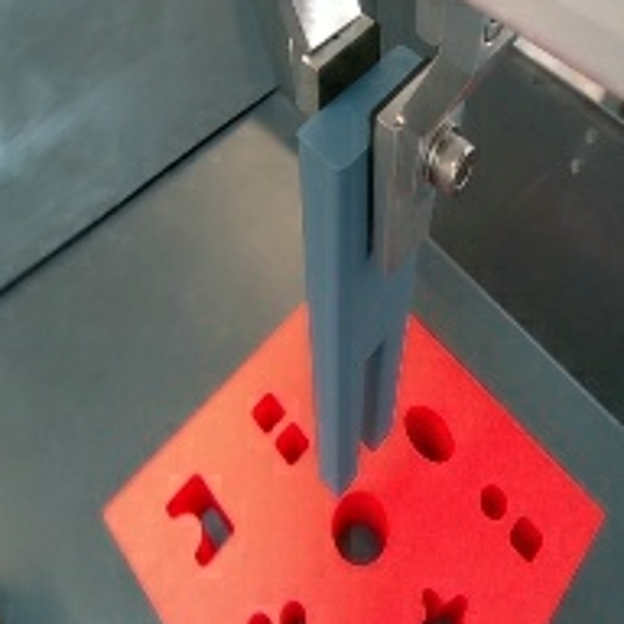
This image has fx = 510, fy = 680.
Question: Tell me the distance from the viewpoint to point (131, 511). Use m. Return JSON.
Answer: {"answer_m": 0.329}

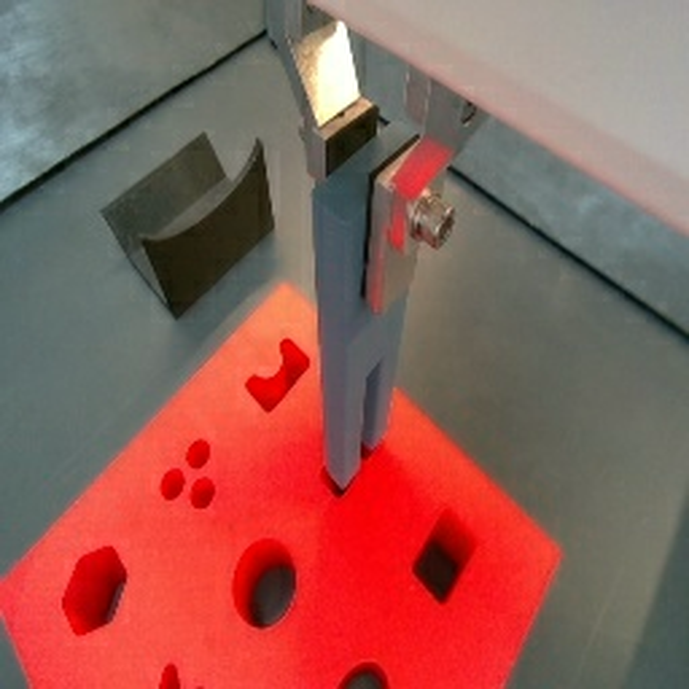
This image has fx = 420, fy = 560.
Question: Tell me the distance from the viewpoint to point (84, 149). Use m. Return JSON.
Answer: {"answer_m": 0.481}

